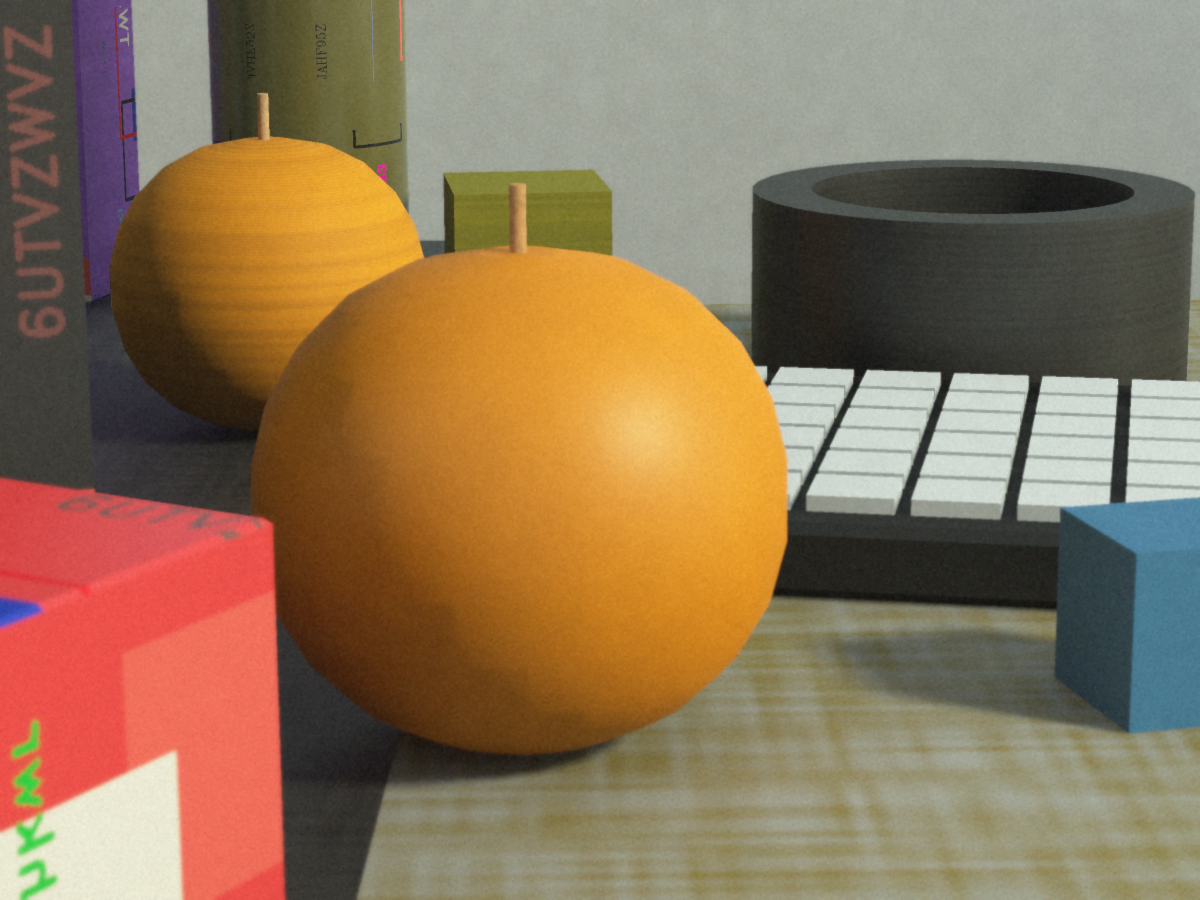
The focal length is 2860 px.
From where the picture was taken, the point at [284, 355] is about 61.3 cm away.
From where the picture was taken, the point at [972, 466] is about 53.9 cm away.
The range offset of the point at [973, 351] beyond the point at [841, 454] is 8.4 cm.
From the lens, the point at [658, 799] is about 41.6 cm away.
